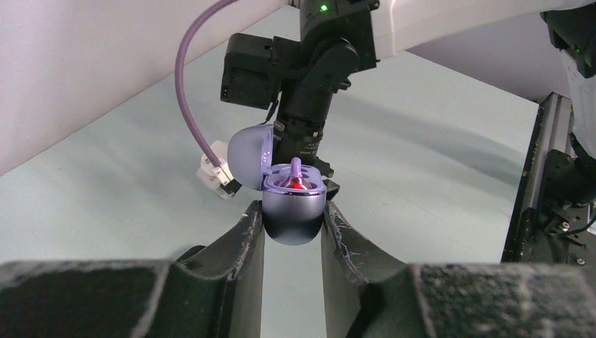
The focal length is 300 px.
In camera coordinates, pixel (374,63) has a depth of 10.8 inches.
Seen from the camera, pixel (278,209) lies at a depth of 4.8 inches.
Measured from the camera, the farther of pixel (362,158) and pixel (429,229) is pixel (362,158).
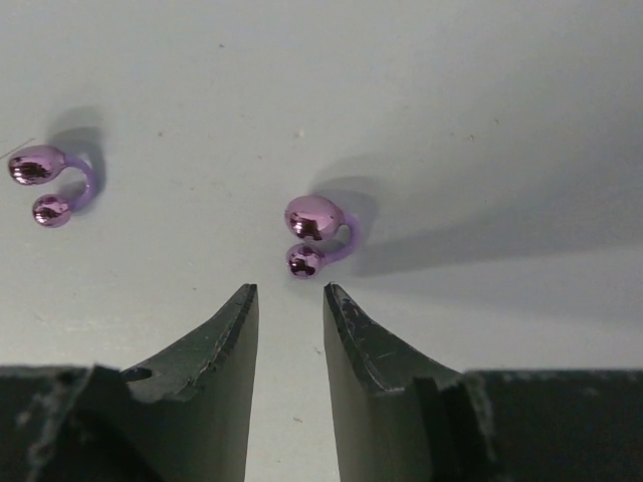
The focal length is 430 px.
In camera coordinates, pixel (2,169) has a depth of 6.1 inches.
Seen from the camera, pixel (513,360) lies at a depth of 6.4 inches.
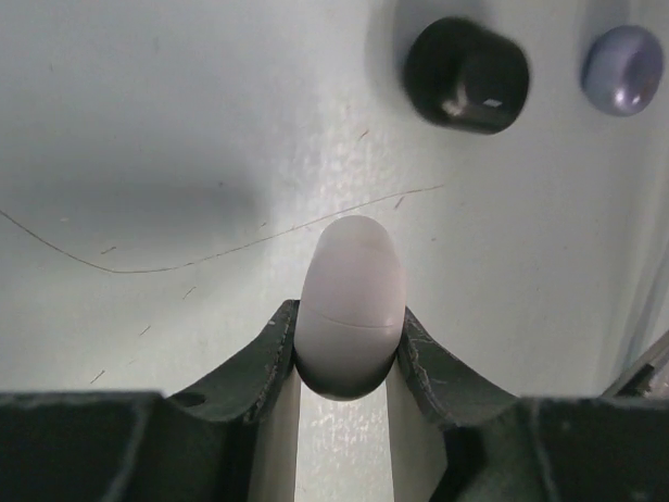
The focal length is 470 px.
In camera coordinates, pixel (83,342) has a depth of 5.2 inches.
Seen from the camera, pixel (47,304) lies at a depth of 4.8 inches.
